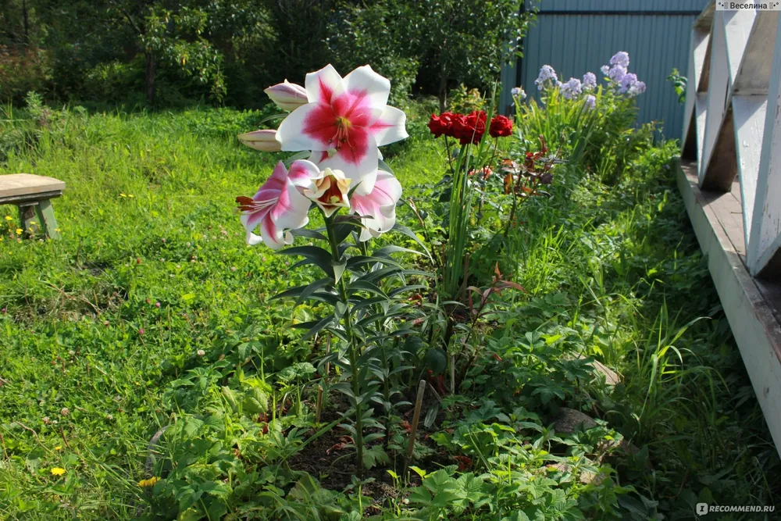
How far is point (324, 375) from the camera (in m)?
2.00
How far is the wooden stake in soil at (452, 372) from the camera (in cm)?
212.7
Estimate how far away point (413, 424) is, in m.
1.68
